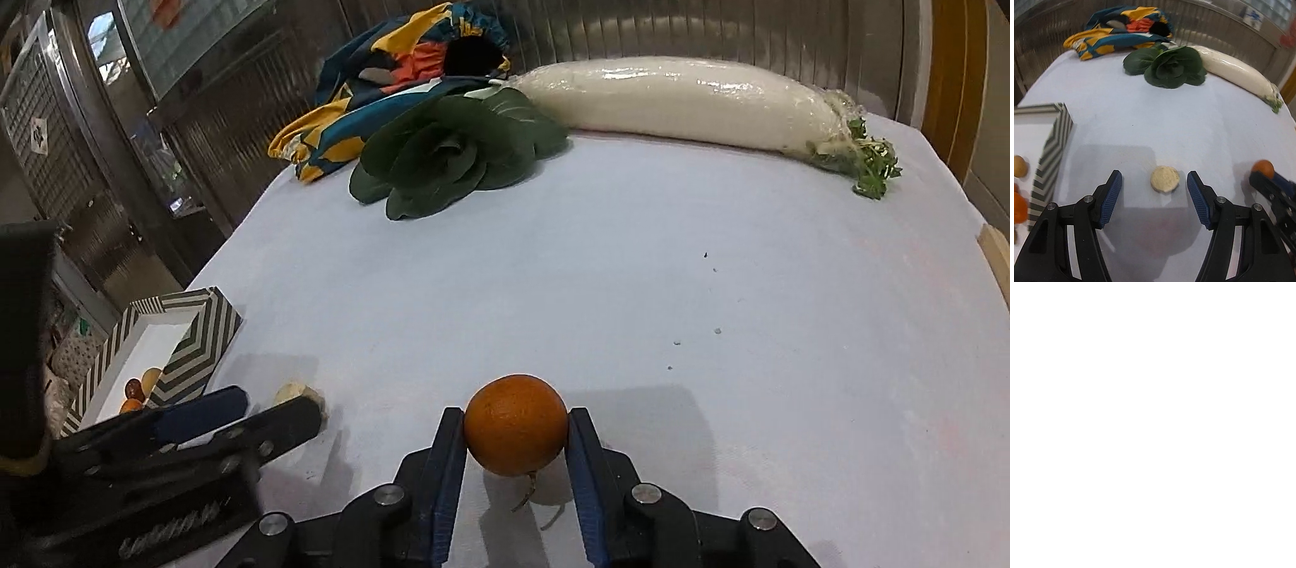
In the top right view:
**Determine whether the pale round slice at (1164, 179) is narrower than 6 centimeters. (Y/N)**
Y

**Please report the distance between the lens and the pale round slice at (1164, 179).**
11.5 centimeters

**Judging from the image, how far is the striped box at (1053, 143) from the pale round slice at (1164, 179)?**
11.6 centimeters

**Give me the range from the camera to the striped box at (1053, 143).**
10.8 centimeters

